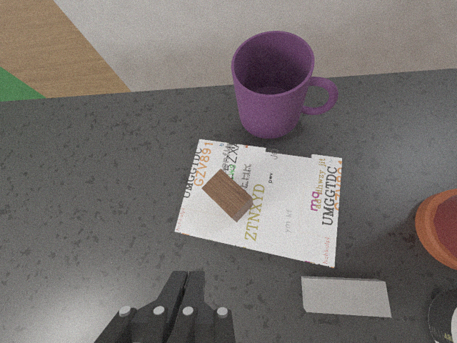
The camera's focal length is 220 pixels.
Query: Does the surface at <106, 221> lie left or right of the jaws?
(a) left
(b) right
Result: (a)
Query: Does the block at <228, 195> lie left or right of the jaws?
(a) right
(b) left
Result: (a)
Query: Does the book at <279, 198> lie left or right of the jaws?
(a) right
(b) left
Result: (a)
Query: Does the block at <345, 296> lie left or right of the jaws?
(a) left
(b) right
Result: (b)
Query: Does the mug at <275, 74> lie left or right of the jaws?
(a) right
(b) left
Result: (a)
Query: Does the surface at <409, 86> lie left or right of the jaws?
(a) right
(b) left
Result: (a)
